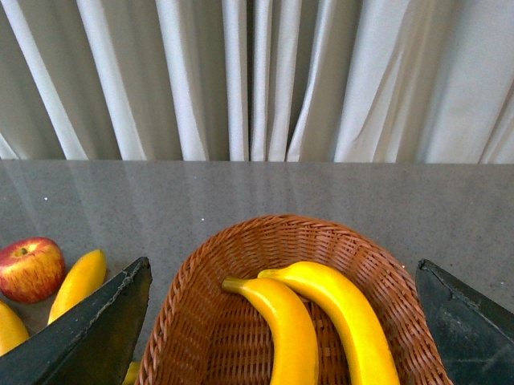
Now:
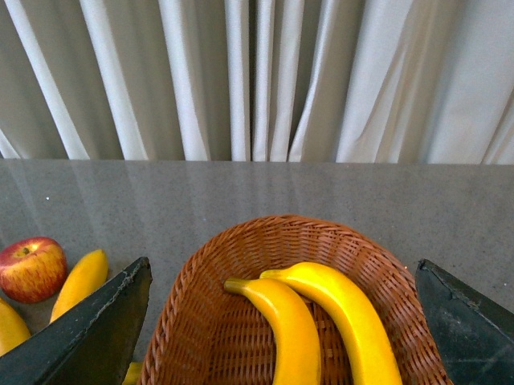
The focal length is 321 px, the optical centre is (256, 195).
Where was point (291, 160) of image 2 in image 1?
[289, 159]
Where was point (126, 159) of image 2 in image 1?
[124, 159]
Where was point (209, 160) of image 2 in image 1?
[207, 160]
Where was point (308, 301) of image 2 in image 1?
[306, 301]
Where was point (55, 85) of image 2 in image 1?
[53, 85]
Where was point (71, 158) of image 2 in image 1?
[68, 158]
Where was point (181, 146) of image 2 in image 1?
[179, 146]
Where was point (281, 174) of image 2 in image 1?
[279, 174]
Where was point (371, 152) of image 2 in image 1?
[369, 152]
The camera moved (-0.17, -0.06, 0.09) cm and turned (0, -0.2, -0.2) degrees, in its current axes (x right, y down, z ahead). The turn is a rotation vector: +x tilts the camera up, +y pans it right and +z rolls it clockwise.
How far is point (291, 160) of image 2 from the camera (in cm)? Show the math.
Same point in image 1: (289, 159)
Lens distortion: small
Without the rotation = (289, 159) rotated by (0, 0.2, 0.2) degrees = (290, 159)
Shift in x = 290 - 291 = -1 px, too small to triangulate
Depth ≈ 66.4 cm
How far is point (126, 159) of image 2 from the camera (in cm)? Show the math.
Same point in image 1: (124, 159)
Lens distortion: small
Without the rotation = (124, 159) rotated by (0, 0.2, 0.2) degrees = (125, 159)
Shift in x = 125 - 126 = -1 px, too small to triangulate
Depth ≈ 69.2 cm
